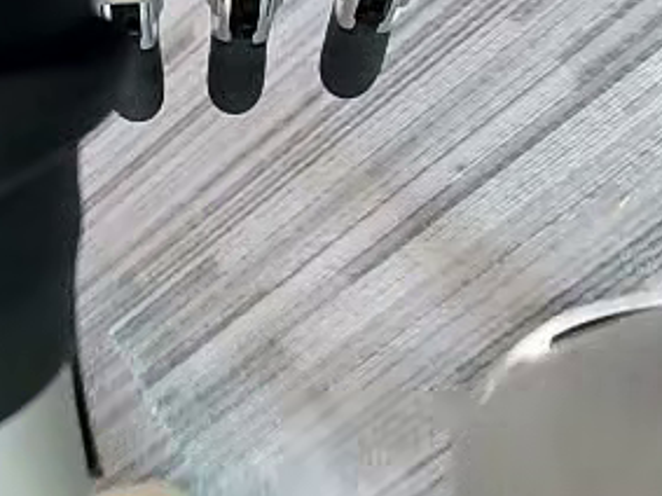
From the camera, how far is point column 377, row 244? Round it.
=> 0.57 m.
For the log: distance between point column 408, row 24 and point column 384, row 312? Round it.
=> About 0.23 m apart.
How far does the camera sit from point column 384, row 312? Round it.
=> Maybe 0.57 m.
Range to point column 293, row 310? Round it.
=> Approximately 0.58 m.
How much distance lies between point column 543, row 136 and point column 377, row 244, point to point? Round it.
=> 0.14 m
